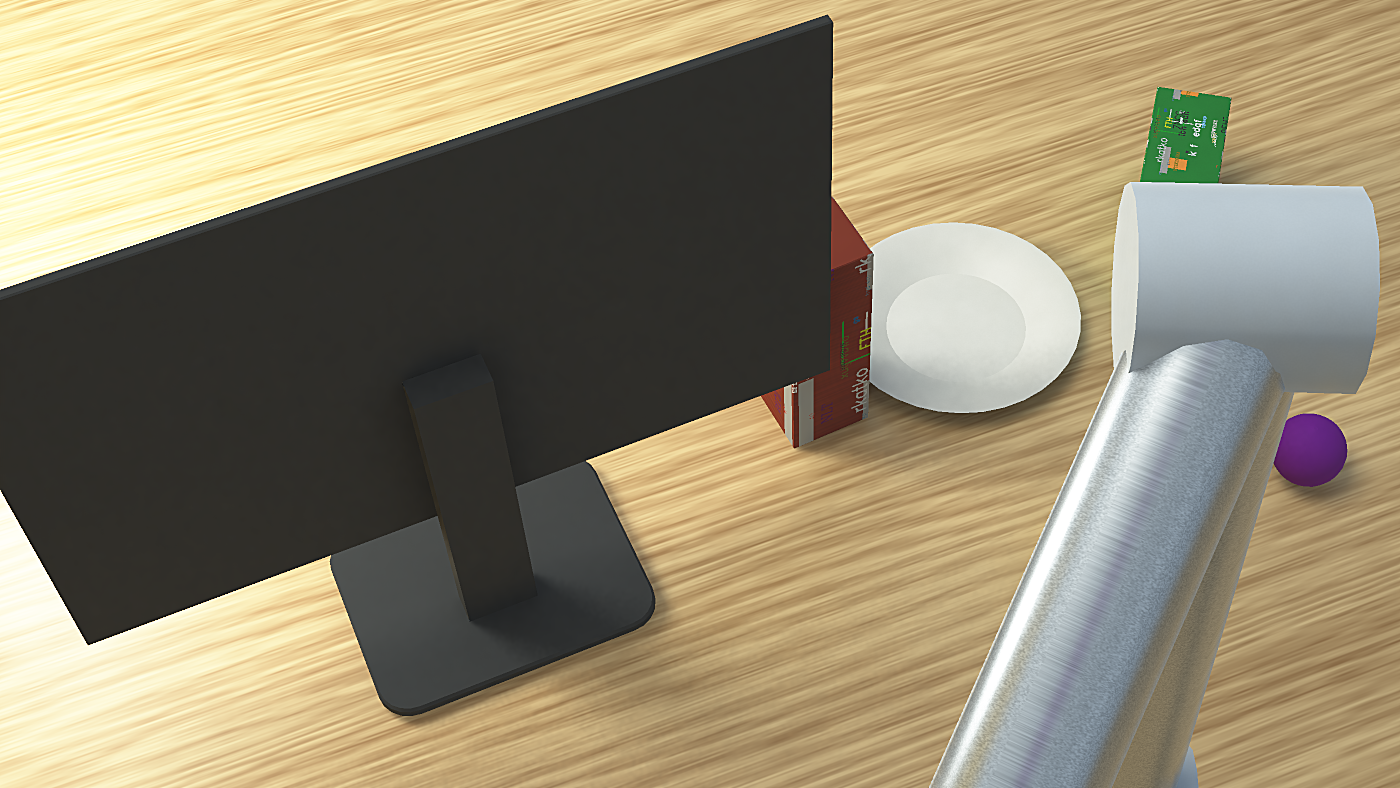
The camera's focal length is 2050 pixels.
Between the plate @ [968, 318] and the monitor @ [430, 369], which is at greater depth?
the plate

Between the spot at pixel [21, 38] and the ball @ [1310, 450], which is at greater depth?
the spot at pixel [21, 38]

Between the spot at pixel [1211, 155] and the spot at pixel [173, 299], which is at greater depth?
the spot at pixel [1211, 155]

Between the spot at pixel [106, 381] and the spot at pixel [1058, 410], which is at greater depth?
the spot at pixel [1058, 410]

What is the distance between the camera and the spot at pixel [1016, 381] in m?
1.66 m

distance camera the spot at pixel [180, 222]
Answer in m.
1.82 m

